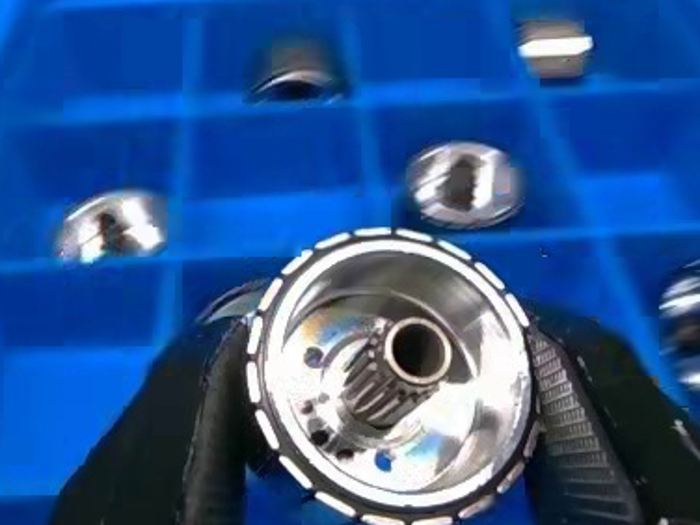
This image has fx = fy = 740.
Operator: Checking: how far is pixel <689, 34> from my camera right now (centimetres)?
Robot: I'd say 21.3 cm.
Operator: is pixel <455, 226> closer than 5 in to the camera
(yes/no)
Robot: No.
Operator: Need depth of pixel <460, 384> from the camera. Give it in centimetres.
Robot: Roughly 9.4 cm.
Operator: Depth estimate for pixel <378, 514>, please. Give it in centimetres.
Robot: Close to 8.2 cm.
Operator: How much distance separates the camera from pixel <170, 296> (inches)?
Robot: It's roughly 6.7 in from the lens.
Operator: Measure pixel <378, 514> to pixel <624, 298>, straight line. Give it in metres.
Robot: Somewhere around 0.107 m.
